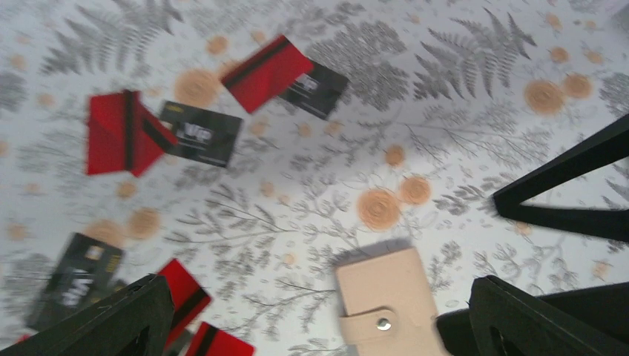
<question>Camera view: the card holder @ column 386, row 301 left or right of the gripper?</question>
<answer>The answer is right.</answer>
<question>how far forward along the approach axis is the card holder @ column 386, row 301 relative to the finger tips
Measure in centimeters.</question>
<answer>About 12.9 cm.</answer>
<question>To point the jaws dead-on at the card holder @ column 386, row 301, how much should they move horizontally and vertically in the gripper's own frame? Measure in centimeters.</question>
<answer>Go 5.5 cm right and 13.7 cm down.</answer>
